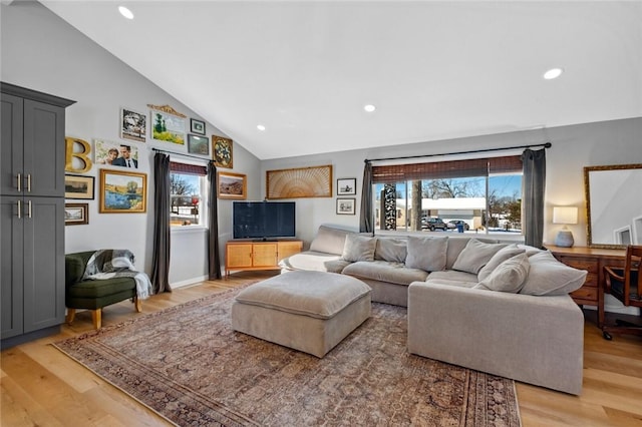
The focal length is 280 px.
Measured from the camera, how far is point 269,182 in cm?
593

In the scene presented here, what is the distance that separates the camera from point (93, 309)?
9.30ft

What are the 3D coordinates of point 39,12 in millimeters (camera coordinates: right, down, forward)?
(-3045, -2176, 3053)

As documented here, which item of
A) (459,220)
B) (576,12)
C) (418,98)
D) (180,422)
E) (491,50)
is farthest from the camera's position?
(459,220)

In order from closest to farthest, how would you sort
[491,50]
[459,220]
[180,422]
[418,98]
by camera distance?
1. [180,422]
2. [491,50]
3. [418,98]
4. [459,220]

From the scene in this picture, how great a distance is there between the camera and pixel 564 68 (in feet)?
9.04

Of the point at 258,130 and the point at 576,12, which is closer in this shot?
the point at 576,12

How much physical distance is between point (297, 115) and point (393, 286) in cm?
282

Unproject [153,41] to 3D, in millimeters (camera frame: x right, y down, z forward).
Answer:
(-1931, -1989, 3262)

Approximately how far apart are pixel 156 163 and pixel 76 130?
0.94 m

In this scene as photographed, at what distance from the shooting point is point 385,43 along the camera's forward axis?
2.79m

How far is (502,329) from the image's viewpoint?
1.99m

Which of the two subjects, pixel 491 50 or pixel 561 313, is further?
pixel 491 50

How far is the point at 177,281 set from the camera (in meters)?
4.45

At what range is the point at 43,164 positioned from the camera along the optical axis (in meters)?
2.59

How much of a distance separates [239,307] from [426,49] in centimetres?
312

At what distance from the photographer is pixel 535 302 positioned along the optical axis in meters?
1.92

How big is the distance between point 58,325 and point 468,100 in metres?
5.01

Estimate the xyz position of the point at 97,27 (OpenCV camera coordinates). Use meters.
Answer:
(-2.58, -2.15, 3.26)

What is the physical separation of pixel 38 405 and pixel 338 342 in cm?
204

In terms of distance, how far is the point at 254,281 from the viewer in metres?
4.82

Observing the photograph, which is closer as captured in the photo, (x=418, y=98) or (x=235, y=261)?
(x=418, y=98)

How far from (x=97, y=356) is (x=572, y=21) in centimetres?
476
